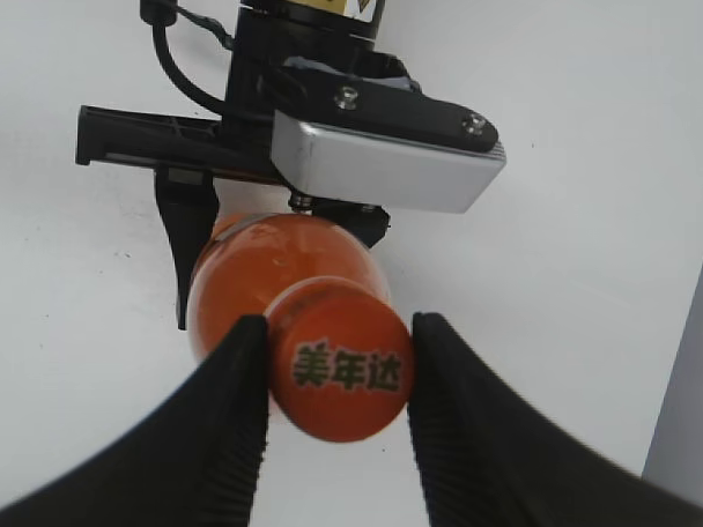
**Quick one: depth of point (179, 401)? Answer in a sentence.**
The depth at point (179, 401) is 3 inches.

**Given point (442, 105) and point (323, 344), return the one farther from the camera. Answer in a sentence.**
Between point (442, 105) and point (323, 344), the more distant from the lens is point (442, 105).

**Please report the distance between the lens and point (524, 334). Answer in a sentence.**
The depth of point (524, 334) is 16 inches.

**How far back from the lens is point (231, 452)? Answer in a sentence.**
Seen from the camera, point (231, 452) lies at a depth of 3 inches.

